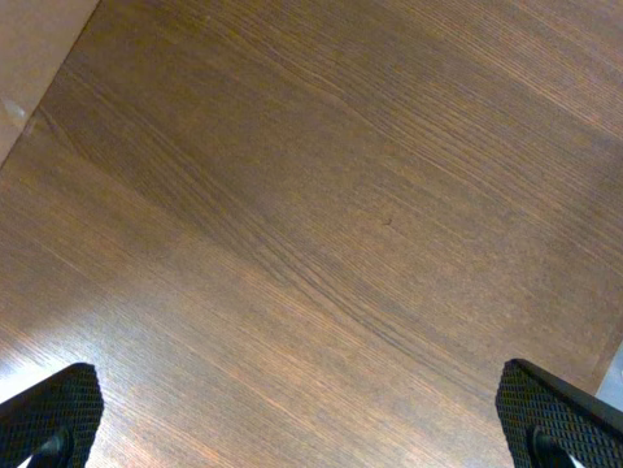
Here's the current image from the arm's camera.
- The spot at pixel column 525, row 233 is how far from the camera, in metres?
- The camera is 0.391 metres from the spot at pixel column 525, row 233.
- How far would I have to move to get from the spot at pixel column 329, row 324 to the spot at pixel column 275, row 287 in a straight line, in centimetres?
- Somewhere around 6.1 centimetres.
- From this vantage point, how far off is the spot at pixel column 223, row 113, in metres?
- The camera is 0.409 metres from the spot at pixel column 223, row 113.
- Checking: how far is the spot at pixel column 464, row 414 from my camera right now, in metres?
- Estimated at 0.390 metres.
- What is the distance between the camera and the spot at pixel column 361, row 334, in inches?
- Estimated at 15.6 inches.
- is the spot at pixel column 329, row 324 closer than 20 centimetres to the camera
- no
